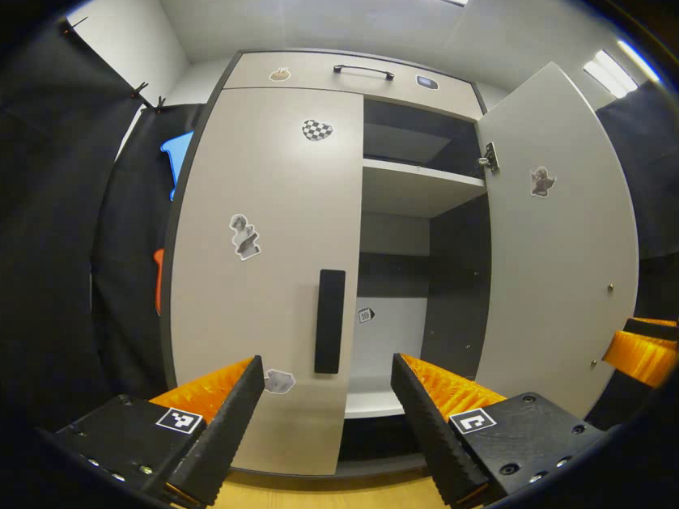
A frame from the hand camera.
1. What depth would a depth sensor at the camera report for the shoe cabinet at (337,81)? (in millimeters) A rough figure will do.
345
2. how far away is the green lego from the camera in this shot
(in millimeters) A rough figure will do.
can't see any green lego
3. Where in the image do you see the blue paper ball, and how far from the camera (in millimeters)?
blue paper ball not visible
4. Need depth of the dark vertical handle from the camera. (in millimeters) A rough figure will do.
275
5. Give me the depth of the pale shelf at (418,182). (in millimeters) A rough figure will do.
392
